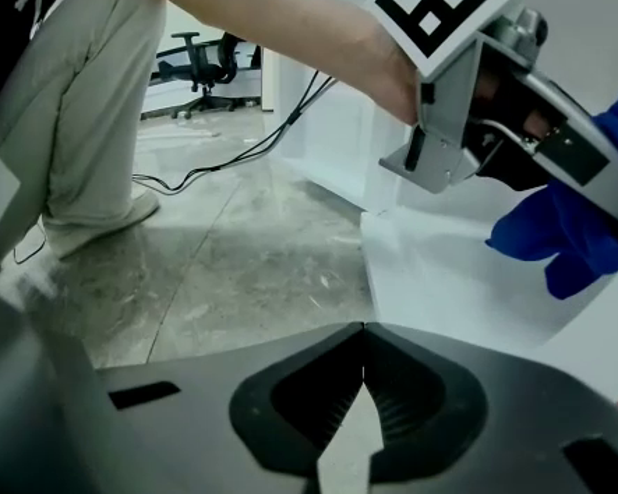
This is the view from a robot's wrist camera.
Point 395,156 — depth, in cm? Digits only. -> 15.4
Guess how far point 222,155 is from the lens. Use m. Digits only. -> 0.722
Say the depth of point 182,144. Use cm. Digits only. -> 90.4
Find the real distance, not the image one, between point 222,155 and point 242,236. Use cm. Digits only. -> 50.7
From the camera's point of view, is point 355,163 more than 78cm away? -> no
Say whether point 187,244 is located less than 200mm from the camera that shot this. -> no
